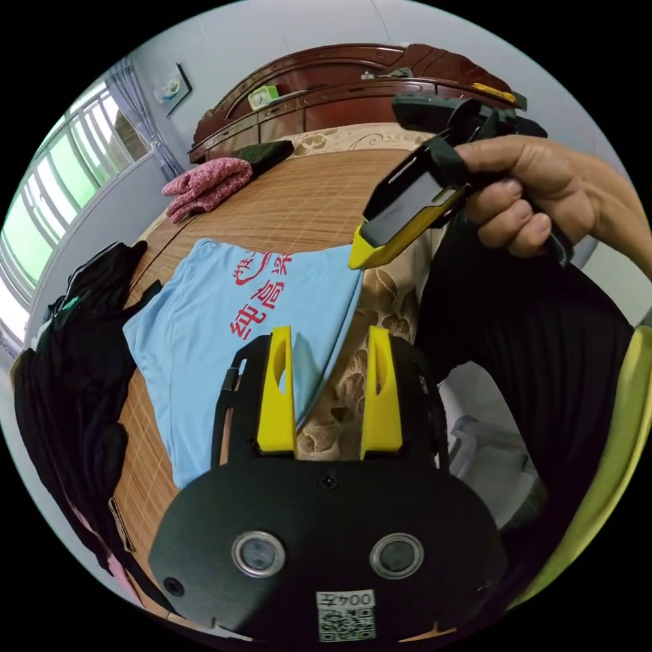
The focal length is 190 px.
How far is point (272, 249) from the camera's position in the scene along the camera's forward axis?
35.8 cm

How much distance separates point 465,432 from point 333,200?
2.881 ft

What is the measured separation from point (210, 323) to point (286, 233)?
0.243 meters

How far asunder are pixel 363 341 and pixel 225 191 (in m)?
0.878

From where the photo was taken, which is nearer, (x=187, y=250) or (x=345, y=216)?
(x=345, y=216)

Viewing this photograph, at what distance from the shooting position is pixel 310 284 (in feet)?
0.881

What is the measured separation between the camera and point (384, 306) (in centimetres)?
27.5

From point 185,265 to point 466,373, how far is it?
1141 millimetres

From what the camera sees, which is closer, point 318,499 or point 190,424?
point 318,499

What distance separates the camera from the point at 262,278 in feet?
0.969

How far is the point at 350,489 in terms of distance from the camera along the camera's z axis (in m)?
0.044

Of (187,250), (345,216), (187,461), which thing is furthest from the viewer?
(187,250)

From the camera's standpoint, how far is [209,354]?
0.249m

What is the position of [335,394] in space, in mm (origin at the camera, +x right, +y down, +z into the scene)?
(9, 76, 227)

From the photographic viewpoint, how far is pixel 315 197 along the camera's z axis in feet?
1.431

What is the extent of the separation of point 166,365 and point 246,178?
880 mm

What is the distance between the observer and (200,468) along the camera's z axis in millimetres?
170

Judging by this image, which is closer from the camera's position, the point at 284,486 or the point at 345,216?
the point at 284,486

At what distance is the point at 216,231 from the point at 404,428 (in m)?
0.684

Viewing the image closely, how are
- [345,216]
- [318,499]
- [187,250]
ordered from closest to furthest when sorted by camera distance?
1. [318,499]
2. [345,216]
3. [187,250]

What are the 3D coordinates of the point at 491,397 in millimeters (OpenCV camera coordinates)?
(756, 303, 661)

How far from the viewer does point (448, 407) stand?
71.3 centimetres

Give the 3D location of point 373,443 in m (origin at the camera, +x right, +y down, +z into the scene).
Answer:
(0.017, 0.041, 0.063)
